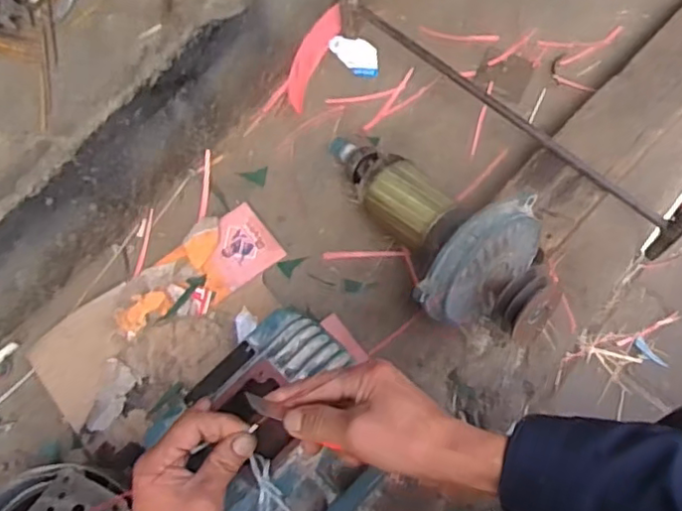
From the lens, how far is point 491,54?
89.6 centimetres

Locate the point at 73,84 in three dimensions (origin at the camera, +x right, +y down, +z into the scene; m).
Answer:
(-0.282, -0.181, 0.721)

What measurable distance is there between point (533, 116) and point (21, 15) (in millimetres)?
621

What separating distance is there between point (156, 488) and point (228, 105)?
0.529 meters

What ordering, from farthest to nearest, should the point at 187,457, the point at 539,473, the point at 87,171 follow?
the point at 87,171, the point at 187,457, the point at 539,473

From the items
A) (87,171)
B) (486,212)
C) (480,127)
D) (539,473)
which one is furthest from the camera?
(480,127)

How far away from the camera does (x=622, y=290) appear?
95.1 centimetres

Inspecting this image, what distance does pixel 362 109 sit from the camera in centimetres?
88.0

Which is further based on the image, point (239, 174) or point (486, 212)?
point (239, 174)

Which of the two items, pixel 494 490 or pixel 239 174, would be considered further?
pixel 239 174

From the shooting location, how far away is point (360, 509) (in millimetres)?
717

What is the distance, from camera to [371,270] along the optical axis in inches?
31.46

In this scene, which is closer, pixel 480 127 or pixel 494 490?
pixel 494 490

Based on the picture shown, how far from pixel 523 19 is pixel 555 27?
48 mm

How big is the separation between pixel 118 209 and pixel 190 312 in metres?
0.152

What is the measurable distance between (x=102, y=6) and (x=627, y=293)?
32.01 inches

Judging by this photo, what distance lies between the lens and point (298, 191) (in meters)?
0.845

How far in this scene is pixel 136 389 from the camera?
77.3 centimetres

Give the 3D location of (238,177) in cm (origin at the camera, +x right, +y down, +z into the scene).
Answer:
(-13.2, -10.2, 86.1)

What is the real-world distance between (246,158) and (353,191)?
0.167 meters

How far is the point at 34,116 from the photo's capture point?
27.83 inches

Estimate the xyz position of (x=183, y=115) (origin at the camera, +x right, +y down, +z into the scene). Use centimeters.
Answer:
(-18.6, -16.7, 79.6)

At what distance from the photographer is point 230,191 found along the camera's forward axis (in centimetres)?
85.4
